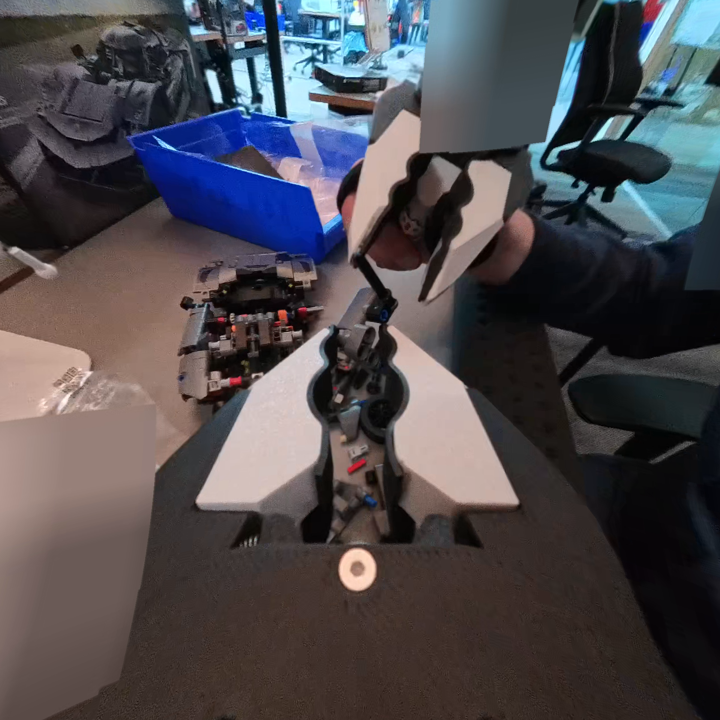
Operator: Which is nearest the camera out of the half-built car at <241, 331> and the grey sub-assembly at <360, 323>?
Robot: The grey sub-assembly.
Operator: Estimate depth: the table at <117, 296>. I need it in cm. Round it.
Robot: 34 cm.
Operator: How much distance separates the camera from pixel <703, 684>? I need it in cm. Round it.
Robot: 19 cm.
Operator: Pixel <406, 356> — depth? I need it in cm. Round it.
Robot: 11 cm.
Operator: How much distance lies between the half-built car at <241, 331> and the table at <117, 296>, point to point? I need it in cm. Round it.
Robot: 22 cm.
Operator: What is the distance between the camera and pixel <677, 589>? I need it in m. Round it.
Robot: 0.20 m.
